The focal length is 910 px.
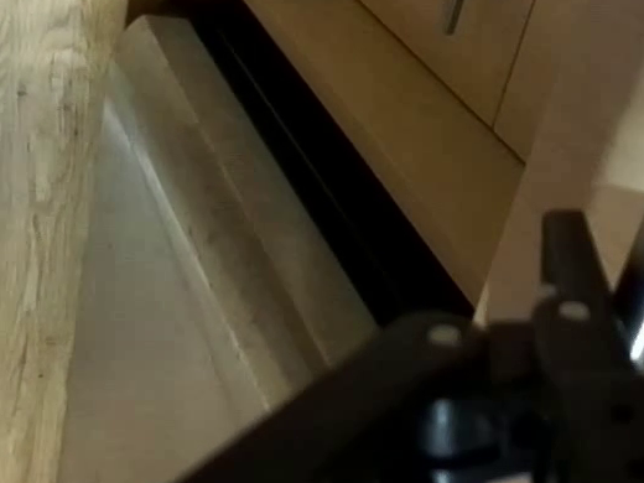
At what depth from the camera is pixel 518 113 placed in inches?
21.78

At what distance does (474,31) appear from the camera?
594mm

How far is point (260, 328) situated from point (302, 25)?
28.8 cm

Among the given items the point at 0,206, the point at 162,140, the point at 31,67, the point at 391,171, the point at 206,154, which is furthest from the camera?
the point at 0,206

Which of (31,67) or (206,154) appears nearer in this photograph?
(206,154)

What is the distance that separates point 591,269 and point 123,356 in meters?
0.671

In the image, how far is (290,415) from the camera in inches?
4.21

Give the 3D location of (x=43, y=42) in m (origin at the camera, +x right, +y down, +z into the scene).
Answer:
(-0.245, -0.180, 0.849)

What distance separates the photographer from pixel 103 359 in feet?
2.792

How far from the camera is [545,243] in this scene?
0.155 m

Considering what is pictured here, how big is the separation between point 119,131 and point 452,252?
398 millimetres

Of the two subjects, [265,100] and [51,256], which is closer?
[265,100]

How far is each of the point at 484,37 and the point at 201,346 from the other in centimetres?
26.3

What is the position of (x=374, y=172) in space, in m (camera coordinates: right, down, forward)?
(0.031, -0.040, 0.533)

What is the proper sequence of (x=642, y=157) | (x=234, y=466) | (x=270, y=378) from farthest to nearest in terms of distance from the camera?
1. (x=270, y=378)
2. (x=642, y=157)
3. (x=234, y=466)

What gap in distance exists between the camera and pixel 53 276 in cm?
98.8

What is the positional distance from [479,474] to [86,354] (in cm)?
84.2

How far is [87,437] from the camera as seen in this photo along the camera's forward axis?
938 millimetres

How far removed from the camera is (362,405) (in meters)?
0.107

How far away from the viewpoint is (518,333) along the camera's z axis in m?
0.128

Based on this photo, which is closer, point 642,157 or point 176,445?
point 642,157

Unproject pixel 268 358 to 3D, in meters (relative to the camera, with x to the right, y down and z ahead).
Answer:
(-0.026, 0.059, 0.476)

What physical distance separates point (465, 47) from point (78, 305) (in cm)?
53.6
